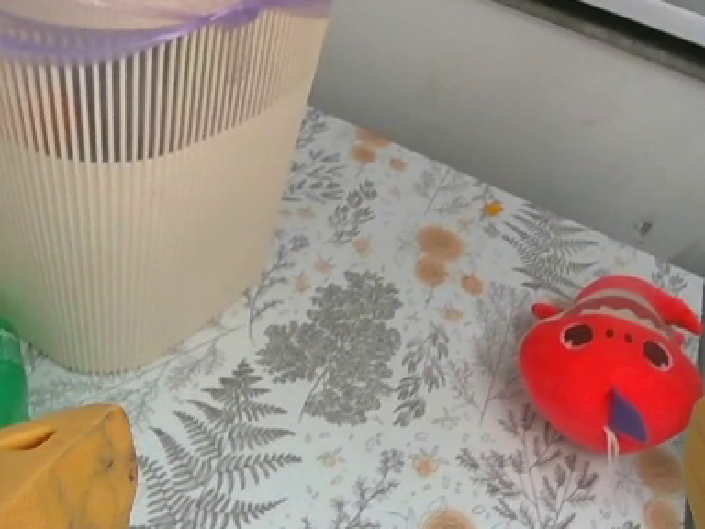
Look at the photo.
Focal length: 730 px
Going to the red rounded toy at (608, 362) and then back again, does the gripper move leftward first, in the camera's view?

no

If this picture were projected onto a translucent screen, which side would the red rounded toy at (608, 362) be on for someone watching from behind it: left or right?

left

